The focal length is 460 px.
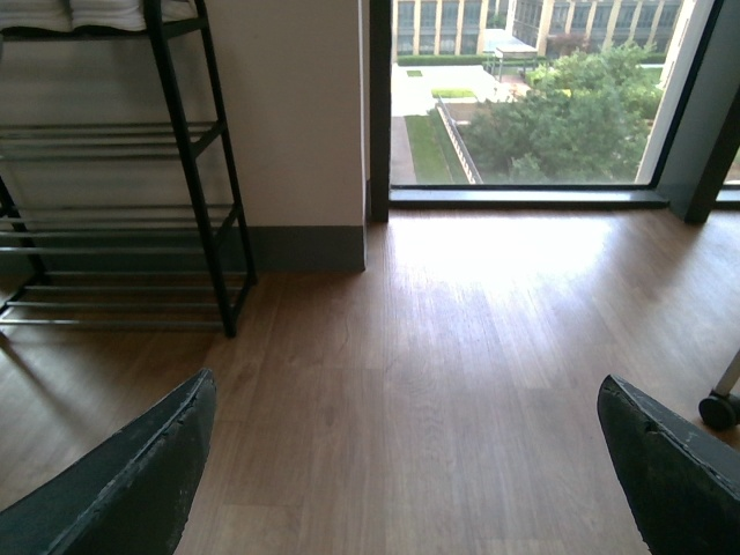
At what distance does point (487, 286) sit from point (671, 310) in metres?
0.385

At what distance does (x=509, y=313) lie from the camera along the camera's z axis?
37.60 inches

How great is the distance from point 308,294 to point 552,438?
0.568 meters

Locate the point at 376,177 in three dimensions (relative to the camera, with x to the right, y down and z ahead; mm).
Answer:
(16, -288, 1256)

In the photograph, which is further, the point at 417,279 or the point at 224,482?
the point at 417,279

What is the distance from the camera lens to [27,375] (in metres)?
0.817

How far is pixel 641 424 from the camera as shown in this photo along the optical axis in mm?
84

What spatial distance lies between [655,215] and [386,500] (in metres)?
1.240

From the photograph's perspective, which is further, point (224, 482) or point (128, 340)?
point (128, 340)

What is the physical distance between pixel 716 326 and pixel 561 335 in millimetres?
330

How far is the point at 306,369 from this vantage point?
822 millimetres

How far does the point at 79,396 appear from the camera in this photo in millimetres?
773

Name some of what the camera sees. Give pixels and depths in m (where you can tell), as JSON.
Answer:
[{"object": "small caster wheel", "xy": [717, 407], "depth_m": 0.718}, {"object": "tall window", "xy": [520, 91]}, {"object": "pale wall", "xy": [295, 116]}]

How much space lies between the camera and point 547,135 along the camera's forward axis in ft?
4.435

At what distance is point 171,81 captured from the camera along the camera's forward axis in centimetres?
62.8

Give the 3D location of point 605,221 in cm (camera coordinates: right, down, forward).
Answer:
(68.9, -18.1, 134.3)

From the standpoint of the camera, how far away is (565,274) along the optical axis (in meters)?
1.092

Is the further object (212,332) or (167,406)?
(212,332)
